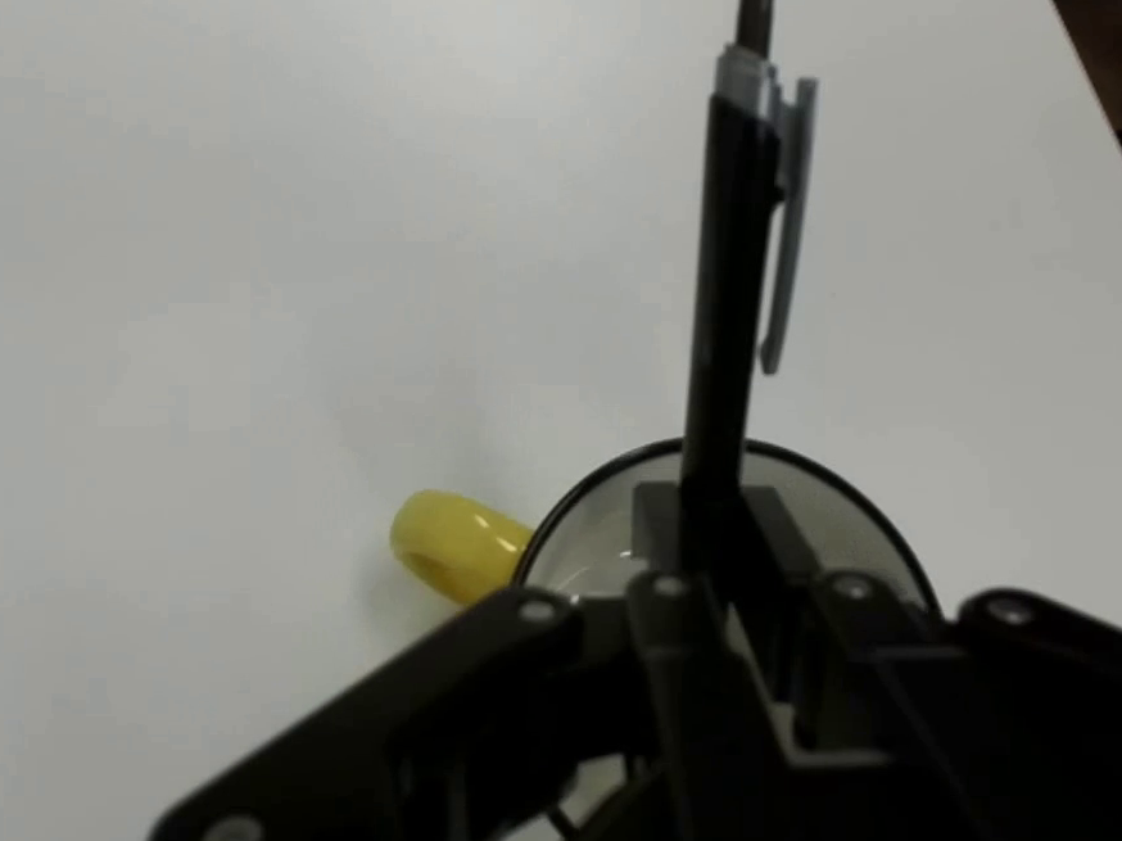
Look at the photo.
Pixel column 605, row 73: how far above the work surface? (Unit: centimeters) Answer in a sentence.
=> Relative to the work surface, the height of pixel column 605, row 73 is 0.0 cm.
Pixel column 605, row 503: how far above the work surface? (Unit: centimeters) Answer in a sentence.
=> Pixel column 605, row 503 is 8.8 cm above the work surface.
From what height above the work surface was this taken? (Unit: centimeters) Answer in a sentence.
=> The lens's height over the work surface is 28.1 cm.
